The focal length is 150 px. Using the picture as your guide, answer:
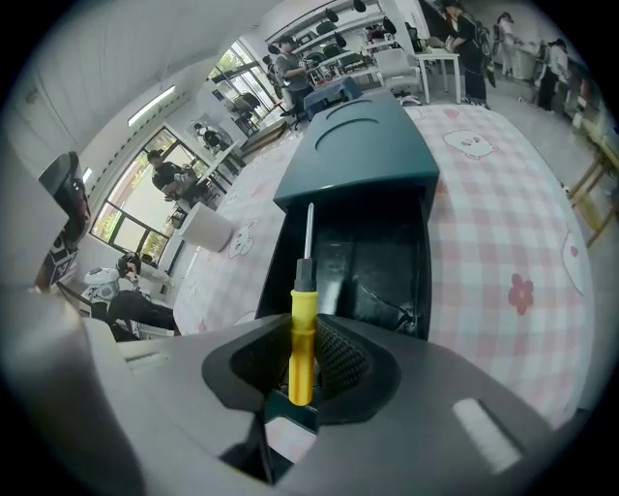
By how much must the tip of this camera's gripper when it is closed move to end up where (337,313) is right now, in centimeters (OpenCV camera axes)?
(3.5, 1.0, 2.1)

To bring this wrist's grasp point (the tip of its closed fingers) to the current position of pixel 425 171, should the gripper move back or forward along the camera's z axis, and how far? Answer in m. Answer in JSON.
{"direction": "back", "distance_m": 0.029}

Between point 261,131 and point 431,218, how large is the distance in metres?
5.258

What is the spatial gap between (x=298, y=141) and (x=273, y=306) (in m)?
0.436

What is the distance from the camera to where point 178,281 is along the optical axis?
2.686 metres

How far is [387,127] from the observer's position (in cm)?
11.7

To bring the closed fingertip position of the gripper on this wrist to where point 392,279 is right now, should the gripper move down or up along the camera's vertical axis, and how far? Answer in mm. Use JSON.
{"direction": "up", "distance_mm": 24}

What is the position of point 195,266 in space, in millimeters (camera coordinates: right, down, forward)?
(-314, 62, 358)

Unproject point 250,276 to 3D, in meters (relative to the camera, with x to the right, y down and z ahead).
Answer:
(-0.090, 0.050, 0.224)

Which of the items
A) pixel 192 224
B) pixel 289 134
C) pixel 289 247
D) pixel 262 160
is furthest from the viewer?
pixel 289 134

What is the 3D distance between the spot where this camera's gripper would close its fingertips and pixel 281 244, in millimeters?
68

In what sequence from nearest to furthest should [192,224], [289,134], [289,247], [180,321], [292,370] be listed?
1. [292,370]
2. [289,247]
3. [192,224]
4. [180,321]
5. [289,134]

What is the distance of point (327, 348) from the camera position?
0.092 m

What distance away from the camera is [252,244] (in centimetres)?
25.5

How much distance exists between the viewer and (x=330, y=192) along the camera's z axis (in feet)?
0.396

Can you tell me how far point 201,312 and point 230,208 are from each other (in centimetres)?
28.2

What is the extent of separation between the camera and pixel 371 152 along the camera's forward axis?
0.363 ft

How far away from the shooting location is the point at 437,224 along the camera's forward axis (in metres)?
0.116

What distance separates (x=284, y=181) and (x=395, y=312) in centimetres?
16.5

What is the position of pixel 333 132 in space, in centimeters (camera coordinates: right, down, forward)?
(3.5, -14.7, 16.2)

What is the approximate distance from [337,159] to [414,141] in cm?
7.2

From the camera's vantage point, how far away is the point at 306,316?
0.096 metres

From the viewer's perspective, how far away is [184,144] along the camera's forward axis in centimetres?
321.2

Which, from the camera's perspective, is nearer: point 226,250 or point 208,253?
point 226,250

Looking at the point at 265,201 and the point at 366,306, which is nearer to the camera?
the point at 366,306

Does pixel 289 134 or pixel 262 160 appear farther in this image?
pixel 289 134

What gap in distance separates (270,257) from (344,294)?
129mm
